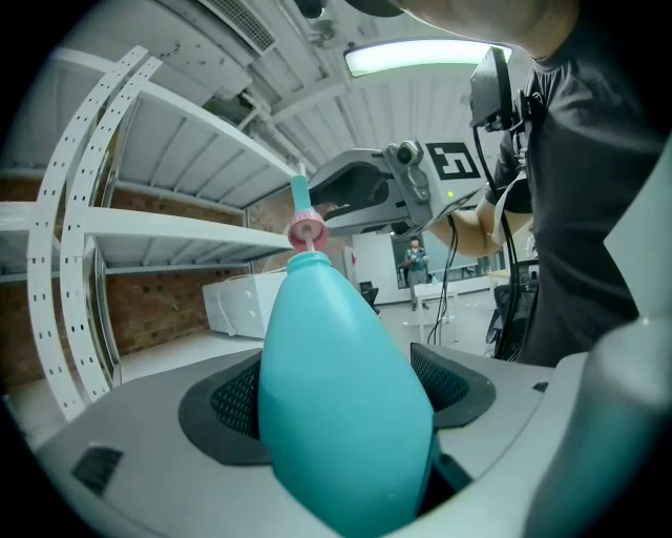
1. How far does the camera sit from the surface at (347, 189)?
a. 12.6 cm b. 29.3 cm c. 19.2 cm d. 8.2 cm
c
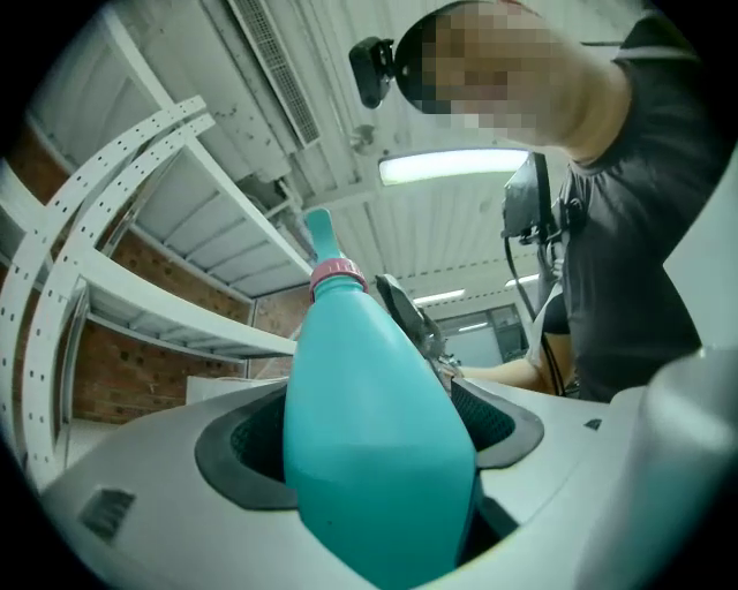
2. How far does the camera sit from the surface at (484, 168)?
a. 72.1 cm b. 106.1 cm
b
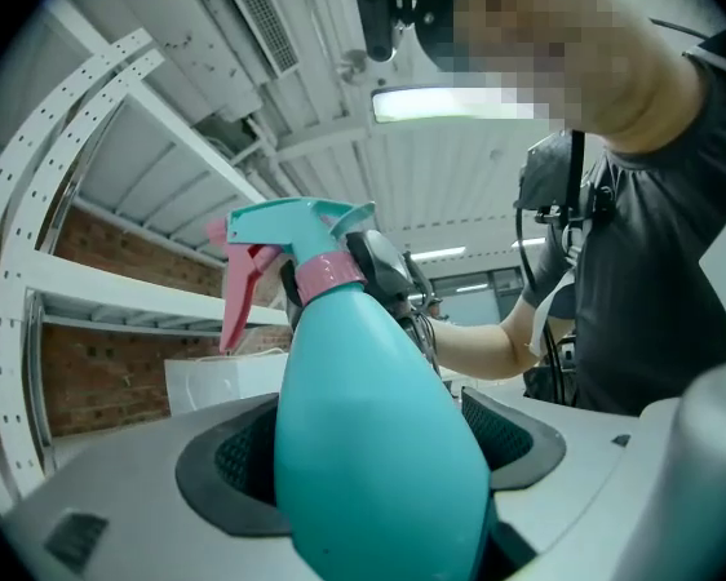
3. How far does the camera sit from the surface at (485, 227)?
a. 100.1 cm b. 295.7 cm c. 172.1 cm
b
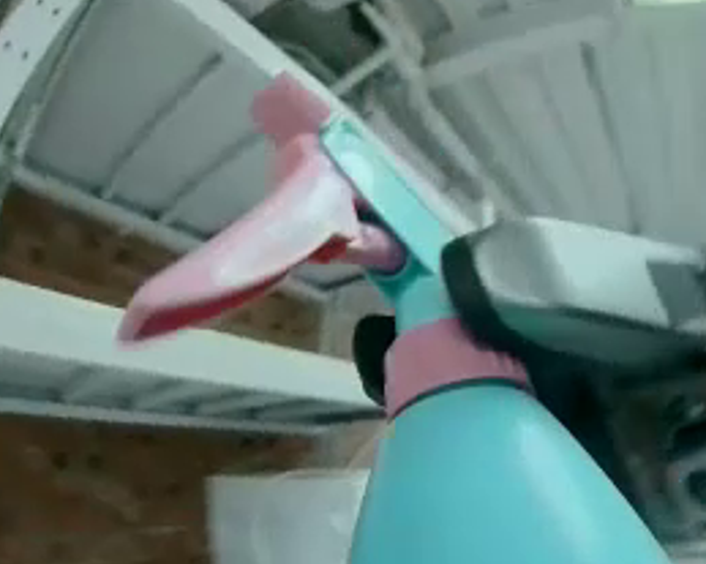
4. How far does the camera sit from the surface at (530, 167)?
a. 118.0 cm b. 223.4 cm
b
